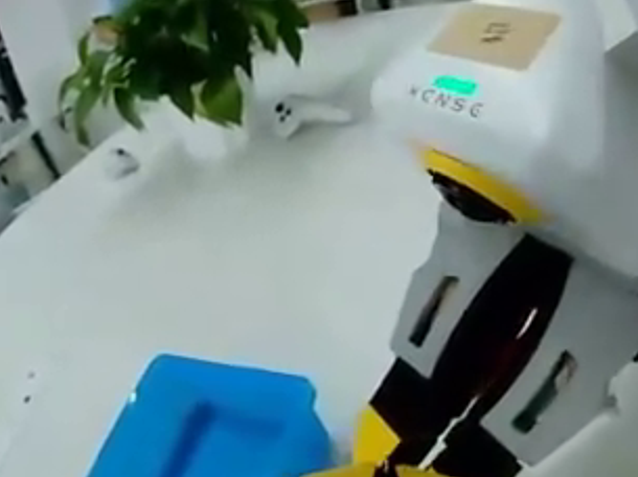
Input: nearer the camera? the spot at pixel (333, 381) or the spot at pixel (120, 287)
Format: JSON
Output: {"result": "spot at pixel (333, 381)"}
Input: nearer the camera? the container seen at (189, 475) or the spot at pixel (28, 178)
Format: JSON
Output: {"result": "container seen at (189, 475)"}
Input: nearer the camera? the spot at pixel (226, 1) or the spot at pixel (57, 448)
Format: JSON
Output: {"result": "spot at pixel (57, 448)"}
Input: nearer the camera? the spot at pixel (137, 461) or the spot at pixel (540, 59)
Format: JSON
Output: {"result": "spot at pixel (540, 59)"}
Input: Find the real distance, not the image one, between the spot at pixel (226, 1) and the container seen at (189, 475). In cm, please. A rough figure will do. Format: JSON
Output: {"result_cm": 52}
